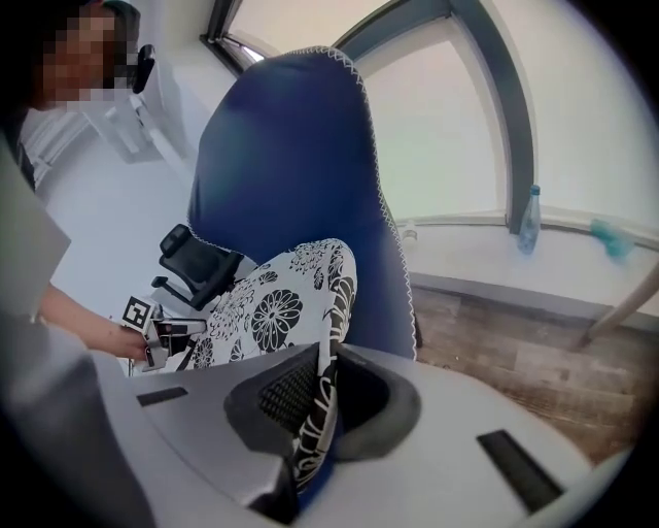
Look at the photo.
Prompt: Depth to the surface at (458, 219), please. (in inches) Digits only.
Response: 22.0

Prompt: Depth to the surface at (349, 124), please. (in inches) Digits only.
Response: 6.2

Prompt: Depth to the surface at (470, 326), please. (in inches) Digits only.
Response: 15.8

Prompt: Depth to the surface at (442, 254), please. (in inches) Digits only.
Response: 20.7

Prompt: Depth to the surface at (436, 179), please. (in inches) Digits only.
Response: 20.8

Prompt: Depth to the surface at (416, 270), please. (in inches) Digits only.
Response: 21.6

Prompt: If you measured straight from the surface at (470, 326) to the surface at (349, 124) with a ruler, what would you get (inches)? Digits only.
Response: 25.3

